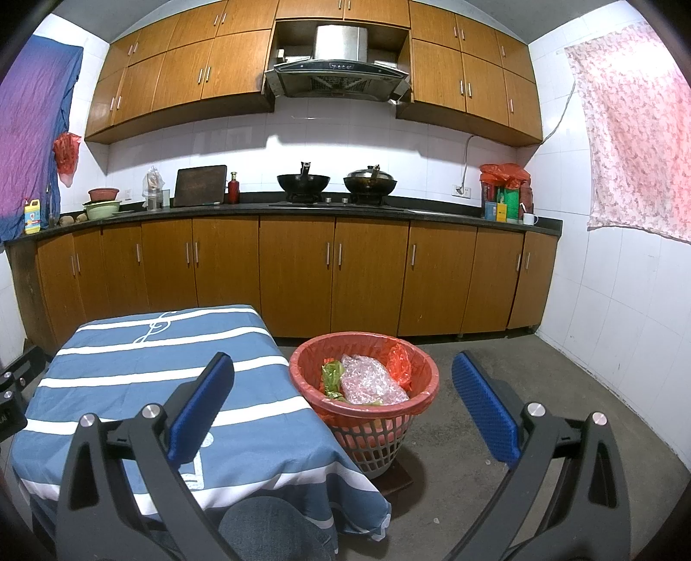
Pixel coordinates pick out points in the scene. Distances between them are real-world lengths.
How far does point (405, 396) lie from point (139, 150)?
8.222 ft

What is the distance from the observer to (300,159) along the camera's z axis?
1.691m

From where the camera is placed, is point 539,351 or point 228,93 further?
point 539,351

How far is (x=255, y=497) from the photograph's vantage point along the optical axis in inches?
8.28

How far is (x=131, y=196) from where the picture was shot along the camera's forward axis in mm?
1615

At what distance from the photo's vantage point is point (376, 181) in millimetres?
1396

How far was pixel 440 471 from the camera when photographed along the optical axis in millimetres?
672

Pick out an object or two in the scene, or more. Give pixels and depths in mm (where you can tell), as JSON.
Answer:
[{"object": "dark counter", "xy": [302, 209], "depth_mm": 1234}, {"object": "red-lined trash basket", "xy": [426, 367], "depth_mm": 499}, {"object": "knee", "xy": [268, 531]}, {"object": "green wrapper", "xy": [331, 373], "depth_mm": 480}, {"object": "red bag scrap", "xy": [400, 360], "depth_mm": 538}]

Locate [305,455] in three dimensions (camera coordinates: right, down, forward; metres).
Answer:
(-0.048, 0.215, 0.273)

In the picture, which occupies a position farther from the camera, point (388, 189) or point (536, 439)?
point (388, 189)

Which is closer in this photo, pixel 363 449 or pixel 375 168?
pixel 363 449

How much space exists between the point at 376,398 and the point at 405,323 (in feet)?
3.471

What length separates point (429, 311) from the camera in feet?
4.785

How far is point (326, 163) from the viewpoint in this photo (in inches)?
67.39

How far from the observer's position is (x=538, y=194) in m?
1.557

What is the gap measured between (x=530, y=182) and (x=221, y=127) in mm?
2424

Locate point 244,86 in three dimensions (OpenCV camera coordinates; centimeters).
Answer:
(-59.6, -116.9, 119.1)

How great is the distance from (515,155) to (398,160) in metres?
1.126
